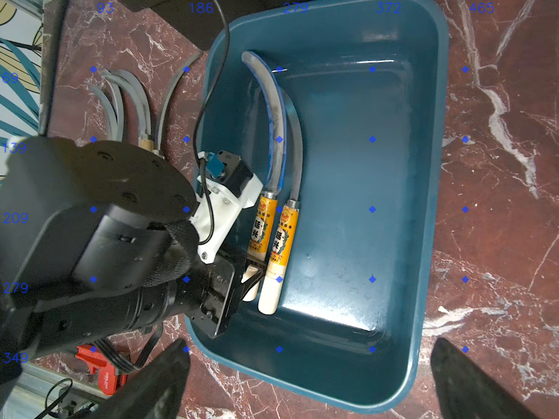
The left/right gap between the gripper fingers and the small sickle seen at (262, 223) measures 2.2 in left.
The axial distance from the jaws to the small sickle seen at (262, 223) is 7.7 in.
